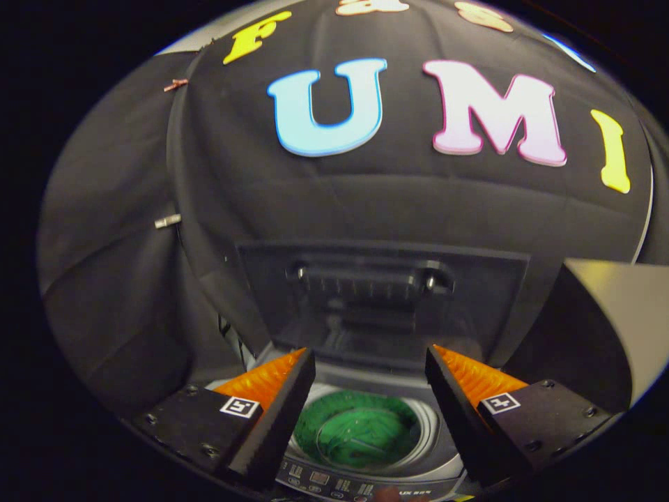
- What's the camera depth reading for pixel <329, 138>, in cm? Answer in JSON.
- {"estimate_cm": 50.4}
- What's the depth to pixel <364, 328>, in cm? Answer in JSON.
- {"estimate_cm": 27.3}
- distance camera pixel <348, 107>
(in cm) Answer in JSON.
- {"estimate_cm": 45.0}
